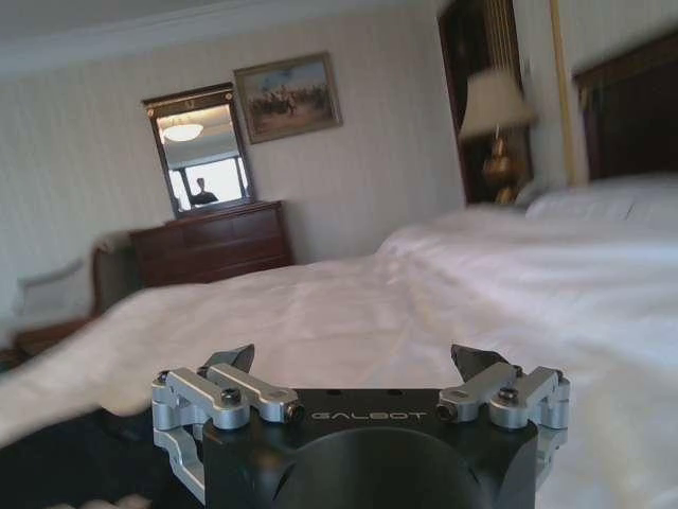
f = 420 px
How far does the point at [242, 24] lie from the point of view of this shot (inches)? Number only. 131.2
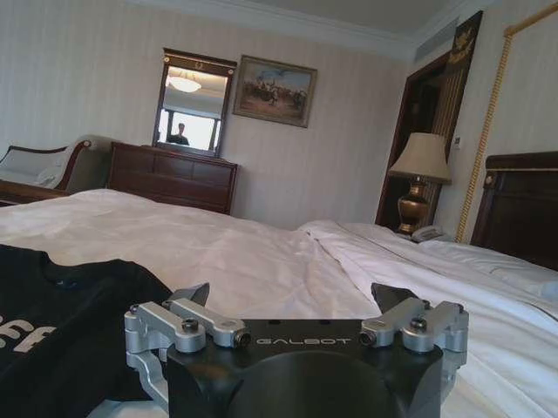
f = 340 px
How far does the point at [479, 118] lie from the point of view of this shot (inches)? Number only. 87.0
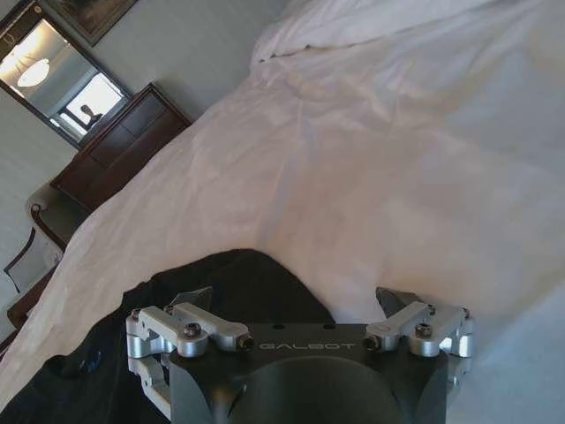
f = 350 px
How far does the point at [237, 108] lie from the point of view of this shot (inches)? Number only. 32.6
